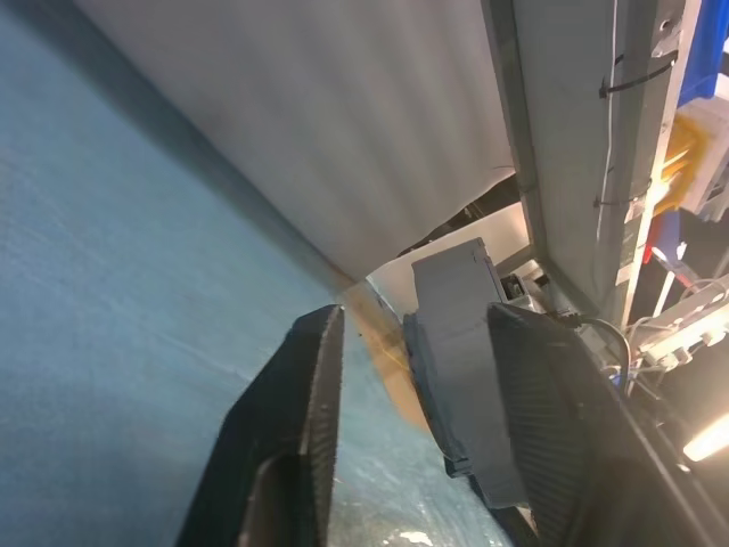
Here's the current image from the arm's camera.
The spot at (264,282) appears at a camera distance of 50 centimeters.
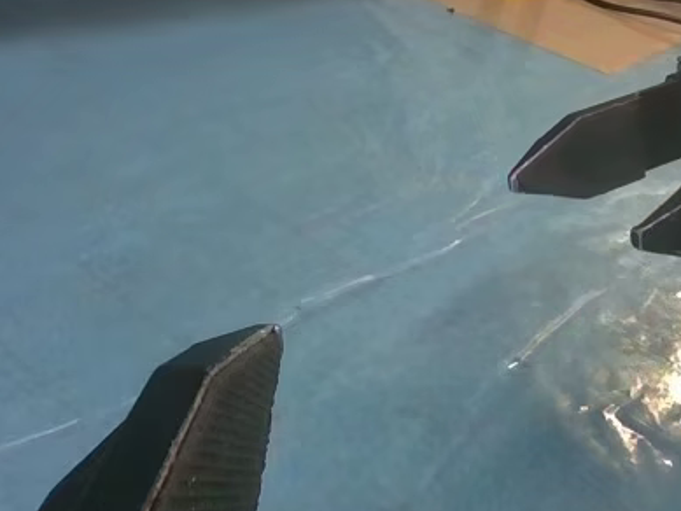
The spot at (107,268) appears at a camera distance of 25 centimeters.
